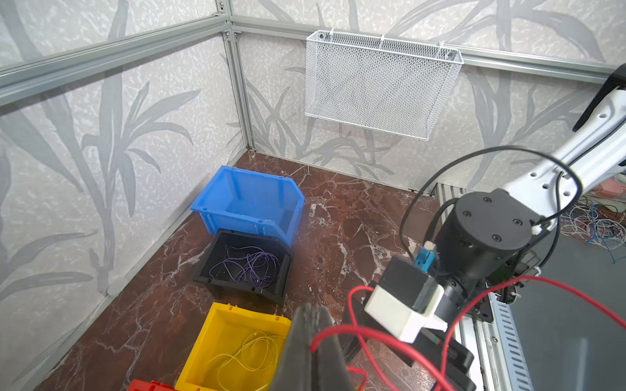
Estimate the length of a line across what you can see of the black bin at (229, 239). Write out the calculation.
Actual span ~ 18.2 cm
Edge pixels: (204, 259), (288, 273)
Apparent span = sqrt((288 - 204)**2 + (273 - 259)**2) = 85 px
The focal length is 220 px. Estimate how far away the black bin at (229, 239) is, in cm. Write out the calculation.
Distance from the camera = focal length * actual span / apparent span = 220 * 18.2 / 85 = 47.1 cm
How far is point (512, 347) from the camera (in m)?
0.442
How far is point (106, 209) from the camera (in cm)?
46.2
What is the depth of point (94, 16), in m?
0.373
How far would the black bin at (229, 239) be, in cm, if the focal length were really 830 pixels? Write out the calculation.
Distance from the camera = focal length * actual span / apparent span = 830 * 18.2 / 85 = 177.7 cm
